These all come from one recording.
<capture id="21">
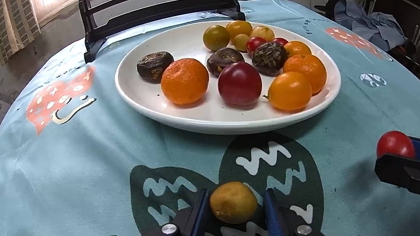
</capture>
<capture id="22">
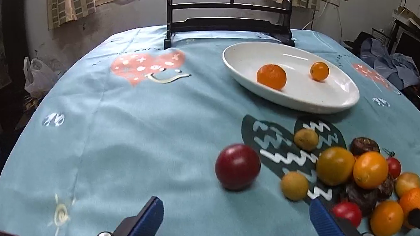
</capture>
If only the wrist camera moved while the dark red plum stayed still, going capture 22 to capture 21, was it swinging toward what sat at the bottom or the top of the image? The bottom.
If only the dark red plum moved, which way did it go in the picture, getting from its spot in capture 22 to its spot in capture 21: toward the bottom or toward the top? Toward the top.
